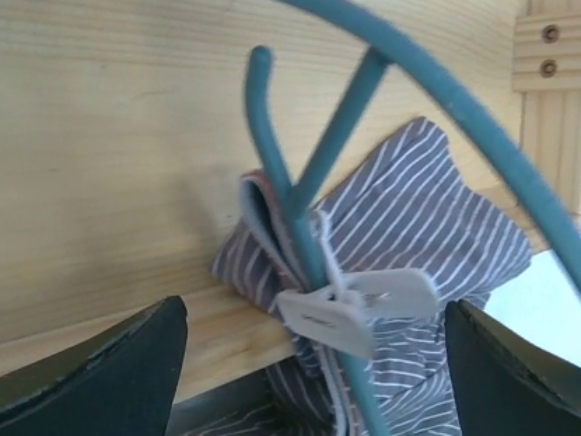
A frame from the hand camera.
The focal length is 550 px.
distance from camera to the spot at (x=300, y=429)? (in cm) The spot at (x=300, y=429) sits about 23.5 centimeters away.
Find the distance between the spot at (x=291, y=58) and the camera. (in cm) It's about 23.3 centimeters away.
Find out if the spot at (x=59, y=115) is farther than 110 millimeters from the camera yes
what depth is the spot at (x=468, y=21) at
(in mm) The camera is 314 millimeters from the spot at (x=468, y=21).
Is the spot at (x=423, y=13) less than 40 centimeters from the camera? yes
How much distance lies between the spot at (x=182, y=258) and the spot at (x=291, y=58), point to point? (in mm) Roughly 94 millimeters in a straight line.
